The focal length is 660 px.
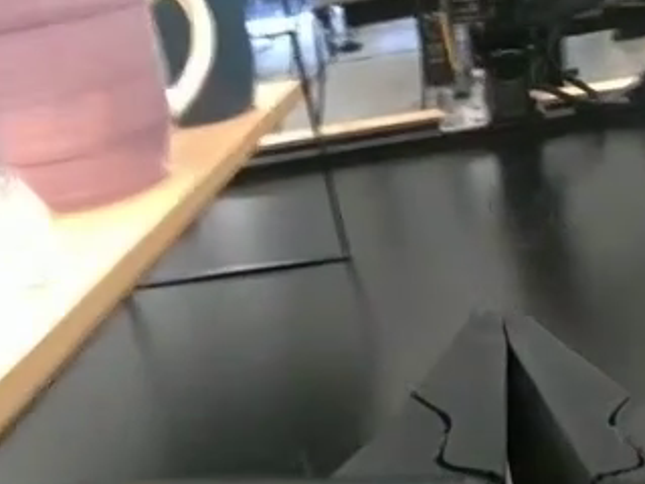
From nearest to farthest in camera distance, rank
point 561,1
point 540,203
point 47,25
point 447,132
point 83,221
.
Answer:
point 47,25 < point 83,221 < point 561,1 < point 540,203 < point 447,132

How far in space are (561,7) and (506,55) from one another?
0.22m

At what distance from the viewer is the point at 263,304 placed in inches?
20.12

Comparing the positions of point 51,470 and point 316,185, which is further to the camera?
point 316,185

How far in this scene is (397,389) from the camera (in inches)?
14.81

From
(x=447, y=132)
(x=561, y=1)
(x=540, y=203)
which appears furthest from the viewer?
(x=447, y=132)

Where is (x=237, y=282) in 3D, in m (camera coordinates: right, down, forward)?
(-0.066, 0.033, 0.556)

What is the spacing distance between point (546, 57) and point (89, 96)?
561 mm

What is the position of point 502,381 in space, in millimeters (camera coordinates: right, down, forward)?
(22, 17, 77)

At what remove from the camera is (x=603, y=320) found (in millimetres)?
375

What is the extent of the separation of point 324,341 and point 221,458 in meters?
0.11

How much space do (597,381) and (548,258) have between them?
0.40 meters

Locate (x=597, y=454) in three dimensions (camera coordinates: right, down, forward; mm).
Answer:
(26, 20, 59)

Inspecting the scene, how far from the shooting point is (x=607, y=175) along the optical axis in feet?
1.83

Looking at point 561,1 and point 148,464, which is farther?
point 561,1

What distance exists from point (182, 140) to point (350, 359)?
164mm

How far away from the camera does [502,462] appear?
0.206ft

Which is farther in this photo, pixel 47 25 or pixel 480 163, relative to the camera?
pixel 480 163

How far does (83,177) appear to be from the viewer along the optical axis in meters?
0.30

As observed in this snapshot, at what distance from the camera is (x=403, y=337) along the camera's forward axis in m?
0.42

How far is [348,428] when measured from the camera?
35.8 centimetres

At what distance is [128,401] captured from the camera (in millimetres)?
443
